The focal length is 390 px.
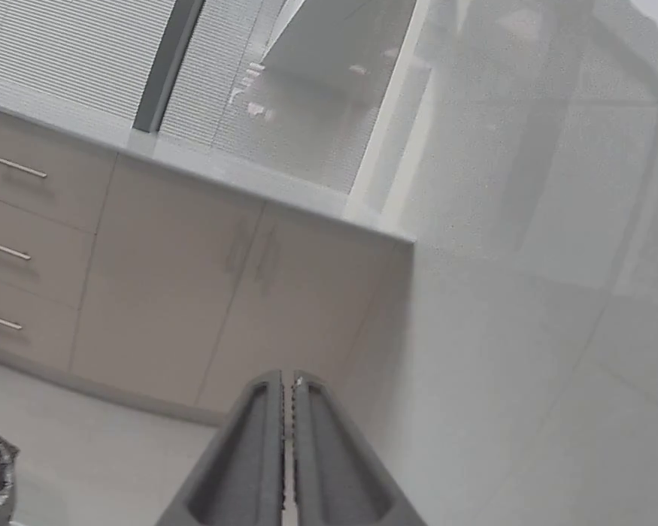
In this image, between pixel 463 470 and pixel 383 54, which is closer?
pixel 463 470

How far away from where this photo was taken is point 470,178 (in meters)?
0.87

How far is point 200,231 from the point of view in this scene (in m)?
0.91

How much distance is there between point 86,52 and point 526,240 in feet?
4.83

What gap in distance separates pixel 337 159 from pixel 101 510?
134.7 centimetres

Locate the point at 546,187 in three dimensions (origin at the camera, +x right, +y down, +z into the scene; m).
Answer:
(0.395, -0.120, 0.654)

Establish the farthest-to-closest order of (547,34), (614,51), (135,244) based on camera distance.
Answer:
(135,244) → (547,34) → (614,51)

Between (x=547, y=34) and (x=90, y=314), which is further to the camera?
(x=90, y=314)

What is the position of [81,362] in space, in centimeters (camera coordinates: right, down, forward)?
(-67.8, 30.9, 97.6)

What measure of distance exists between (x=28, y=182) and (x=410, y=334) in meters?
1.00

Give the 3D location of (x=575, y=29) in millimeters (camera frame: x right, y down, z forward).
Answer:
(492, -415, 598)

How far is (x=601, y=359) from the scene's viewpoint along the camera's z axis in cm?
50.1

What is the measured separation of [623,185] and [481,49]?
584 mm

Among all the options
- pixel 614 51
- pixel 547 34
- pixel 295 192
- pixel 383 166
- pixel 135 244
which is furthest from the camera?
pixel 383 166

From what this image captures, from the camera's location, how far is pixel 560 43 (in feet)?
2.08

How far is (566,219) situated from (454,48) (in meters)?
0.69

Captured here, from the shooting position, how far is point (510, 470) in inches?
23.45

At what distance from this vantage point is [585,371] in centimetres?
52.3

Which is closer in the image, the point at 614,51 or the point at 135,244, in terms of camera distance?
the point at 614,51

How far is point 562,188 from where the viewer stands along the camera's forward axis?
61.9 centimetres

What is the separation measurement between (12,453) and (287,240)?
0.76 meters

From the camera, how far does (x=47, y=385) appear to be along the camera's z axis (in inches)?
40.35

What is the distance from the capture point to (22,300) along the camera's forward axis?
2.858 feet
